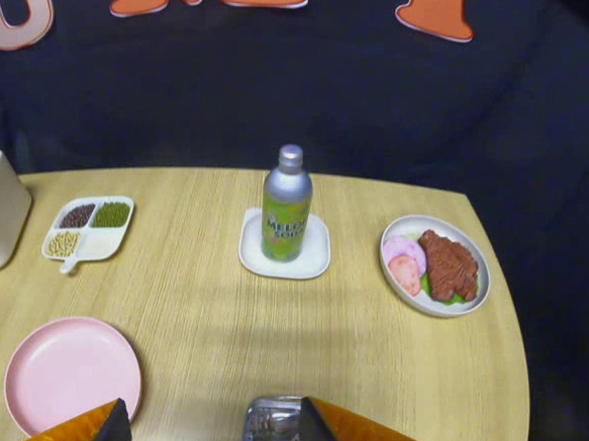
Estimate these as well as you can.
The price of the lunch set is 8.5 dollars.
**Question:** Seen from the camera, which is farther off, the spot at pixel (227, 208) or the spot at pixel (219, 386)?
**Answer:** Farther: the spot at pixel (227, 208)

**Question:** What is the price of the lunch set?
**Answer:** The price of the lunch set is 8.5 dollars.

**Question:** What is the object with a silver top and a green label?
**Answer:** A bottle of melon soda

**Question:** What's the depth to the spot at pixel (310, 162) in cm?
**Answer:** I'd estimate 71.6 centimeters.

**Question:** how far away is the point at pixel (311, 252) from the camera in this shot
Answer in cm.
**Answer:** About 48.7 centimeters from the camera.

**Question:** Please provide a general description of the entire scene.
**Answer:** A light wooden table stands before a dark cloth backdrop with orange decorations along its upper edge. On the table are a bottle on a white dish, a bowl of food, a pink plate, and a divided white dish holding small grains or beans. Parts of the gripper are visible at the bottom of the view.

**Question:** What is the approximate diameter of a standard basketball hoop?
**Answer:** A standard basketball hoop is approximately 46 centimetres, or 18 inches, in diameter.

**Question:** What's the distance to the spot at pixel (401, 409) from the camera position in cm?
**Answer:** 32.1 centimeters.

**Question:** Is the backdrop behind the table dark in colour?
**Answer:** Yes, the backdrop behind the table is dark.

